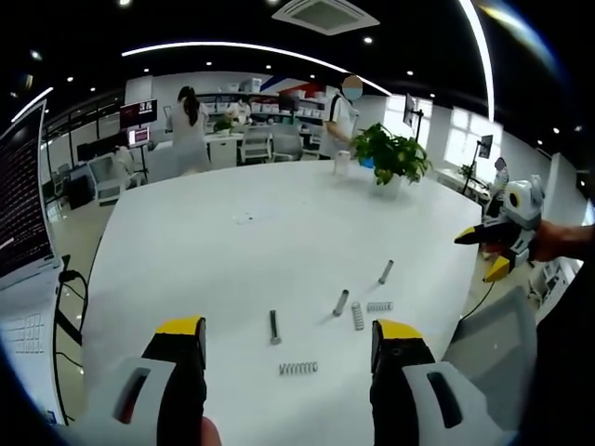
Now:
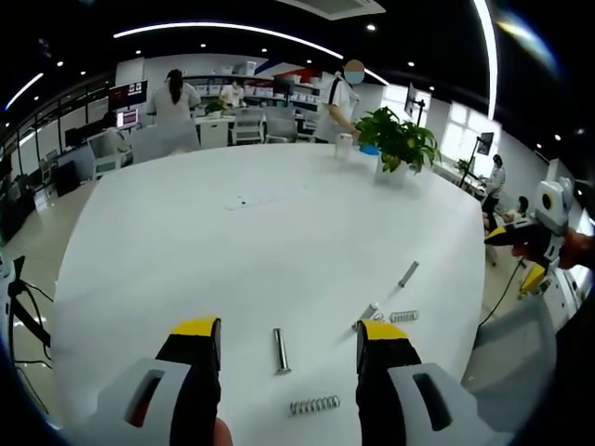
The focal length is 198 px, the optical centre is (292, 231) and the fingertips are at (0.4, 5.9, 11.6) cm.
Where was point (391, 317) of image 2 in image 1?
[368, 306]
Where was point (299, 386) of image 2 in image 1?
[288, 352]
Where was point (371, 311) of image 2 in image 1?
[344, 297]
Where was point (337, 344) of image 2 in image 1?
[319, 323]
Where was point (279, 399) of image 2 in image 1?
[271, 361]
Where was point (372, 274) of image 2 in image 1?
[355, 272]
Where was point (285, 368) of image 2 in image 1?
[277, 339]
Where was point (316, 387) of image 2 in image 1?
[301, 354]
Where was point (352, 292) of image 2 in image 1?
[337, 286]
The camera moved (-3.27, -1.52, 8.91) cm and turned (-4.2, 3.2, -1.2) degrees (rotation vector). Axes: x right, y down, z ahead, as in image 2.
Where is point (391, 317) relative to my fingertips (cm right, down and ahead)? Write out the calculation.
Same point in image 1: (368, 306)
Lens distortion: too large to triangulate
Depth by eye ~ 25.3 cm
Right of the camera ~ 15.1 cm
Down from the camera ~ 13.1 cm
From the fingertips = (right, down, depth) - fingertips = (15.1, 13.1, 25.3) - (0.4, 5.9, 11.6) = (14.7, 7.2, 13.7) cm
Between the fingers? no
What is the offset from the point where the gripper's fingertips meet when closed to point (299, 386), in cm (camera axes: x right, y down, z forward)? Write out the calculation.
Same point in image 1: (288, 352)
Lens distortion: too large to triangulate
Depth by eye ~ 17.2 cm
Right of the camera ~ 0.8 cm
Down from the camera ~ 17.4 cm
From the fingertips = (right, down, depth) - fingertips = (0.8, 17.4, 17.2) - (0.4, 5.9, 11.6) = (0.4, 11.5, 5.6) cm
Between the fingers? no
